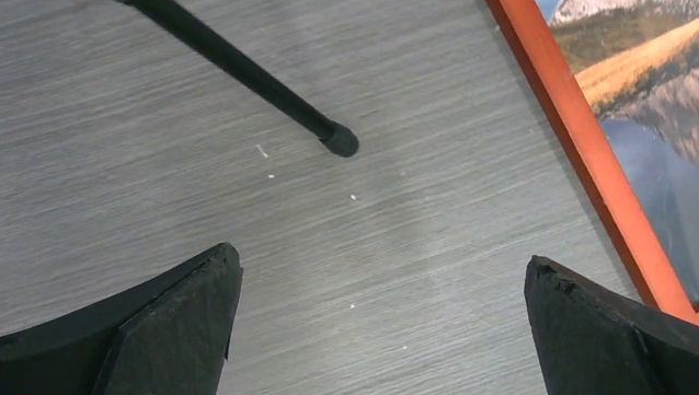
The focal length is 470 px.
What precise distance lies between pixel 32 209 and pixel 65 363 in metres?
0.305

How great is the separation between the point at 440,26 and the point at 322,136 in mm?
112

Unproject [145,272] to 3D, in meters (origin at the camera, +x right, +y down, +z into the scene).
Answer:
(-0.134, 0.050, 0.325)

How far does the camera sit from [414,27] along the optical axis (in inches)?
12.43

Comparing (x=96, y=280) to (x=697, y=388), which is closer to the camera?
(x=697, y=388)

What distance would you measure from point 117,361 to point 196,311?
33 millimetres

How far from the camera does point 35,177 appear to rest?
0.327 metres

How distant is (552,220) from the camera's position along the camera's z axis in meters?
0.313

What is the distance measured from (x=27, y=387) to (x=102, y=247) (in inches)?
11.32

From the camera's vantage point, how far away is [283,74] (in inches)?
12.60

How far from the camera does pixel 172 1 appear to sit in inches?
8.13

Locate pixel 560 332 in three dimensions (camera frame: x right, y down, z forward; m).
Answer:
(0.053, 0.034, 0.113)

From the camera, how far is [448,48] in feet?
1.034

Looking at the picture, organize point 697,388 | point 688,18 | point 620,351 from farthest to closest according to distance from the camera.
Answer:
point 688,18
point 620,351
point 697,388

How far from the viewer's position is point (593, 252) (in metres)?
0.312

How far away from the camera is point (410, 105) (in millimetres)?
316

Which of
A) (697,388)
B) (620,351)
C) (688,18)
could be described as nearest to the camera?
(697,388)

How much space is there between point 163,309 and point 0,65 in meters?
0.313

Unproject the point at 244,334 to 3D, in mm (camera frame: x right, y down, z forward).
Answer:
(-69, 92, 322)

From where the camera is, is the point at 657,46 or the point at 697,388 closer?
the point at 697,388

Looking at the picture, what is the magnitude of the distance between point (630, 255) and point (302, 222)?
0.725 feet

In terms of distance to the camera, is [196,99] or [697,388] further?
[196,99]

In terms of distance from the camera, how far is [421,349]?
317 mm
